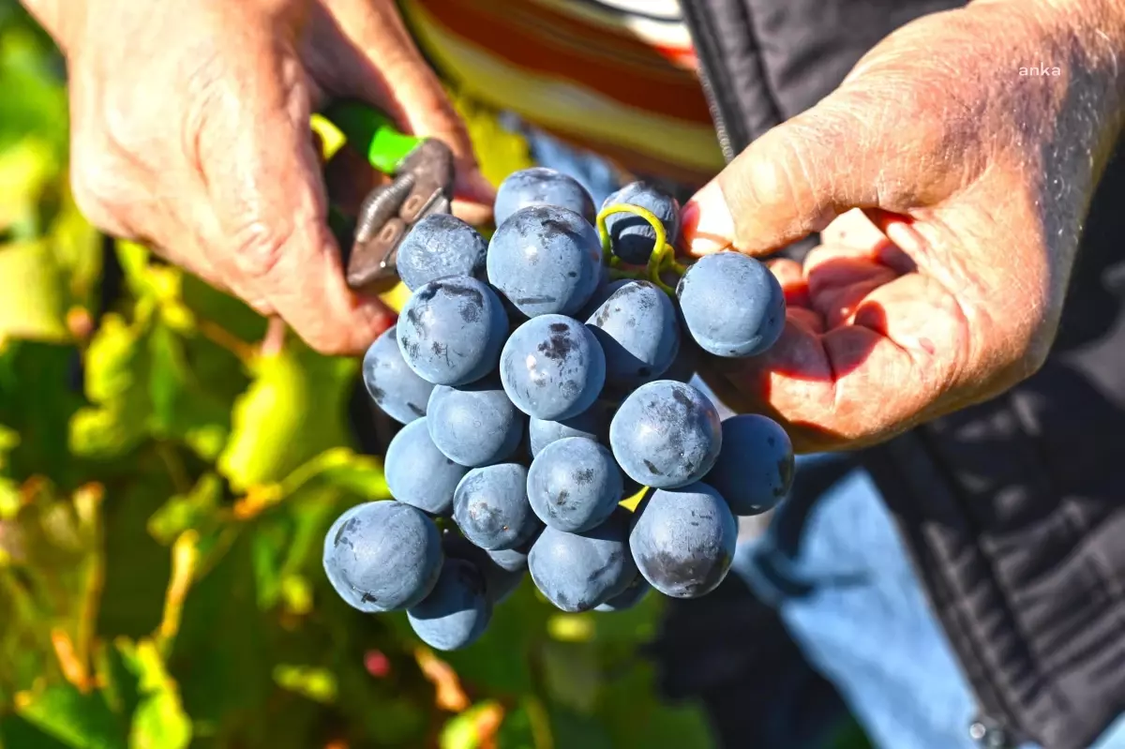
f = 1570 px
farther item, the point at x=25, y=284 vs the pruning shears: point at x=25, y=284
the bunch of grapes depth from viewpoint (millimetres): 309
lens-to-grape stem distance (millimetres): 332
